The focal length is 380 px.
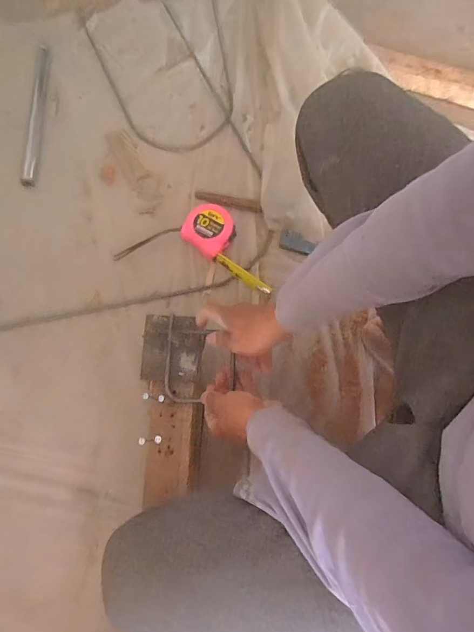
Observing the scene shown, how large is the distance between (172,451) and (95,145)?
60.3 centimetres

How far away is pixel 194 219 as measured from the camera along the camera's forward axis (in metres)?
0.658

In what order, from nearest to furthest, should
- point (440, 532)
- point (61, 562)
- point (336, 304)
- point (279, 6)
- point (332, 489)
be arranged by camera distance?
point (440, 532) → point (332, 489) → point (336, 304) → point (61, 562) → point (279, 6)

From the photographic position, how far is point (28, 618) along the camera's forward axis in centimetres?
50.7

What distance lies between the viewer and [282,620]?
0.303m

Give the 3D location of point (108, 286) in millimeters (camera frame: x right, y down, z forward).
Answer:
(-219, -51, 651)

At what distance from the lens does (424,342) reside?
37.8 cm

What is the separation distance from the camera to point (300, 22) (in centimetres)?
72.5

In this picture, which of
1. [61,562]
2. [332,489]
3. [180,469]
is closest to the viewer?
[332,489]

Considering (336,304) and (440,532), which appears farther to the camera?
(336,304)

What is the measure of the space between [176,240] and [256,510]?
1.521ft

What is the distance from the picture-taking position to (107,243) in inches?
27.01

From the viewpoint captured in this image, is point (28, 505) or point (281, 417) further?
point (28, 505)

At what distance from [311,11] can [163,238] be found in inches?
20.71

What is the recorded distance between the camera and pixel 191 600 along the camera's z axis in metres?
0.320

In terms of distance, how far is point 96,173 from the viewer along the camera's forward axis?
740 mm

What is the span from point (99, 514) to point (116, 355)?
235 millimetres

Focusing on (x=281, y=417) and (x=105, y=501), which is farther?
(x=105, y=501)

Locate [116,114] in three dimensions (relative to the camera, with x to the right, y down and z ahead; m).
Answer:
(-0.243, -0.406, 0.773)

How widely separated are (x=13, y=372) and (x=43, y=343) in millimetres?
64

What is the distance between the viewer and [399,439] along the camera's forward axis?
1.183 feet

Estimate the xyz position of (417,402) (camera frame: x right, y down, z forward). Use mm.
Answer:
(171, 83, 365)

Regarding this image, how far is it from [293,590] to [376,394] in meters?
0.356
